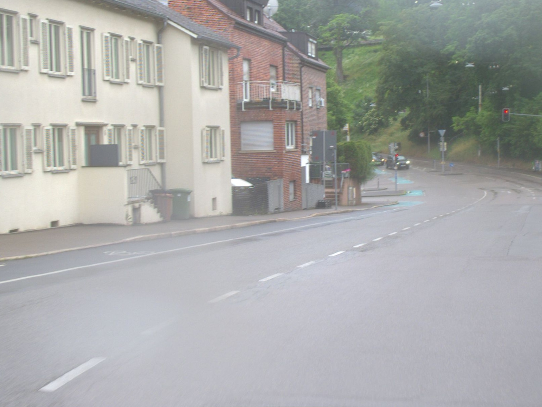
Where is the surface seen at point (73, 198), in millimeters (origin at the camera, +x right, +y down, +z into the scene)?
(-5533, -128, 32529)

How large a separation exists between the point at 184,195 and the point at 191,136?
218cm

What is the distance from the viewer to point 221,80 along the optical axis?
4281 cm

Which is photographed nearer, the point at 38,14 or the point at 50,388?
the point at 50,388

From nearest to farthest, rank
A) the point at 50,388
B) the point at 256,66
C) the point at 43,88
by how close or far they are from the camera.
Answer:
the point at 50,388, the point at 43,88, the point at 256,66

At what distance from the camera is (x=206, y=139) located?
134 ft

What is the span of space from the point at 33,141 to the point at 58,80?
7.79 feet

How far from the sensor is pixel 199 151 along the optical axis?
133ft

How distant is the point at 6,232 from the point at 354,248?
909 cm

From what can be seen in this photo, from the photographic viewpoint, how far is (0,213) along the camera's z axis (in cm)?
2820

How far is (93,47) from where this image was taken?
34.1m

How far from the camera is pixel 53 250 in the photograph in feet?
74.0

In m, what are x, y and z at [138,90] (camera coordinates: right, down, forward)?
(-4.29, -3.63, 37.65)

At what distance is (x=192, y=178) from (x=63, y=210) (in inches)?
370

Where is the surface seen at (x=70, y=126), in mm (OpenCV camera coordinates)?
(-5648, -2146, 32722)

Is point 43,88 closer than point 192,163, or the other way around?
point 43,88

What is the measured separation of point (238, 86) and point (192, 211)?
23.4 feet

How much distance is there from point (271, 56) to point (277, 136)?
5932 millimetres

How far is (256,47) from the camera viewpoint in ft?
174

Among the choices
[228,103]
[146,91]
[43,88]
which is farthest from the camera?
[228,103]

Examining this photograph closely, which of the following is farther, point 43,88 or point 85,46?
point 85,46

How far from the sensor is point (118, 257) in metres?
20.8

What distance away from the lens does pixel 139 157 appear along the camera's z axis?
3745 centimetres
